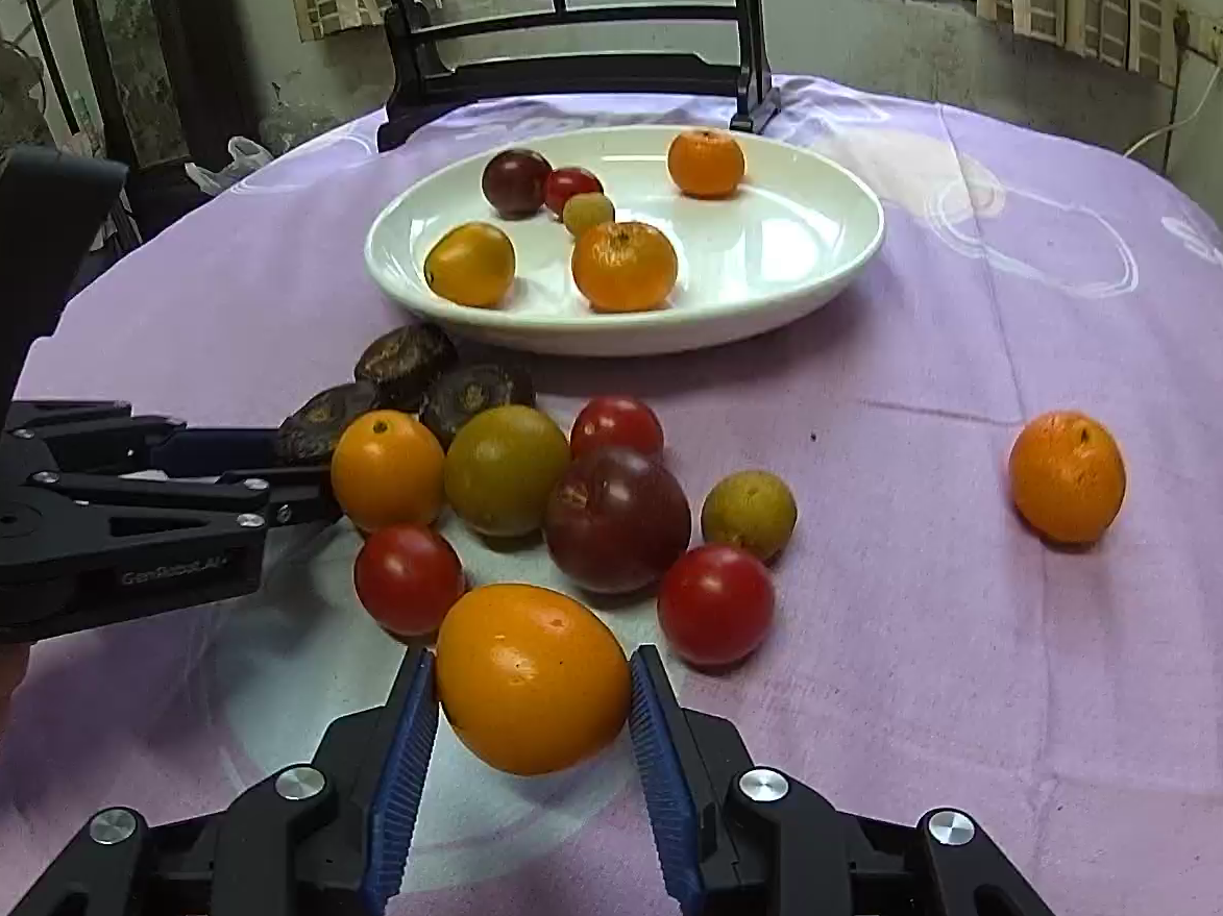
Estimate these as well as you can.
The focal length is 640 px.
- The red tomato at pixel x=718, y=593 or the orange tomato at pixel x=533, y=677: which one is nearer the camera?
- The orange tomato is closer to the camera.
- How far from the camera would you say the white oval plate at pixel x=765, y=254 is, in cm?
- It's 27.7 centimetres away.
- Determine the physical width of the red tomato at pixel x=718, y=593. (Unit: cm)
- Approximately 2.8 centimetres.
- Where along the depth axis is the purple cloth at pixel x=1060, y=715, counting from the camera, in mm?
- 120 millimetres or so.
